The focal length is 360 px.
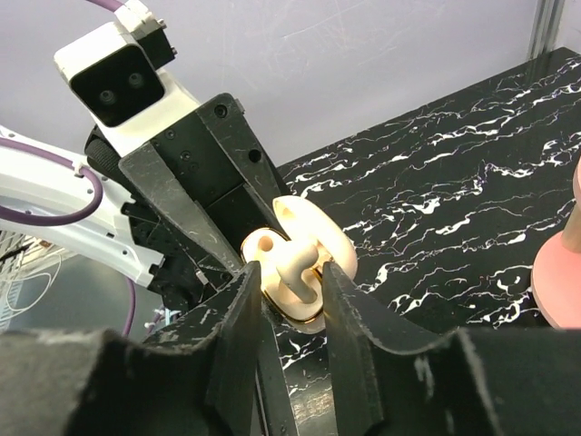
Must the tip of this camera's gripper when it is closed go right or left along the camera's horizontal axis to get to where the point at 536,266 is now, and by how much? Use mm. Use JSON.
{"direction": "right", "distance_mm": 296}

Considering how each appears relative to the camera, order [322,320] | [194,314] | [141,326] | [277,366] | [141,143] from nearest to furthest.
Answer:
[194,314] → [322,320] → [141,143] → [277,366] → [141,326]

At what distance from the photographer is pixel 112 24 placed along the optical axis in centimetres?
18.4

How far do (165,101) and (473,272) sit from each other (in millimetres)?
435

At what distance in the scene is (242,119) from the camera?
201 mm

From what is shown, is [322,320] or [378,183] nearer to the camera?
[322,320]

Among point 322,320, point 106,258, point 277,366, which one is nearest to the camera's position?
point 322,320

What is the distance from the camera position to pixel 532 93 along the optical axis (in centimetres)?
64.5

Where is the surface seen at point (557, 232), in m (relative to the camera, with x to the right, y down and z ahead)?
(0.355, 0.014, 0.473)

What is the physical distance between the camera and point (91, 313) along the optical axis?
24.88 inches

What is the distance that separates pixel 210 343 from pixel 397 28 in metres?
0.71

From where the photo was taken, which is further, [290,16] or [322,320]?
[290,16]

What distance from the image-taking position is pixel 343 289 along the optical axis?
0.11 metres

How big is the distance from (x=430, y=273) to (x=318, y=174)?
28.9 centimetres

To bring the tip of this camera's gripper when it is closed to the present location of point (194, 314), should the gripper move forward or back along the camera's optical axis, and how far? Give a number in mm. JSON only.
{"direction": "back", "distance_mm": 59}

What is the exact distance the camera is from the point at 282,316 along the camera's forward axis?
0.16 meters

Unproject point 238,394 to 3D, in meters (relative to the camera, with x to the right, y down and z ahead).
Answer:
(-0.013, 0.039, 0.080)

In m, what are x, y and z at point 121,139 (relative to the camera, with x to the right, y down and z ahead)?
(-0.102, -0.049, 0.209)

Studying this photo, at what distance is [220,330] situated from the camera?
0.08 metres

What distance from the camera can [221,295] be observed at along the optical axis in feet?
0.34

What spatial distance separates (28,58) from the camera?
1.759 ft

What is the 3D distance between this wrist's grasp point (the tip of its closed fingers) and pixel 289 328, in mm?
380

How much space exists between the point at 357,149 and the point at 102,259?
48.1 cm

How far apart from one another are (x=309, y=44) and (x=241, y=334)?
2.075ft

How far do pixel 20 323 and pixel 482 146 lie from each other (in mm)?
907

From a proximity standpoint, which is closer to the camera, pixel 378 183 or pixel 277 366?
pixel 277 366

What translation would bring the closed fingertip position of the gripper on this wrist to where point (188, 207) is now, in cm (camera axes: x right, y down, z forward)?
(-5.4, -2.7, 4.0)
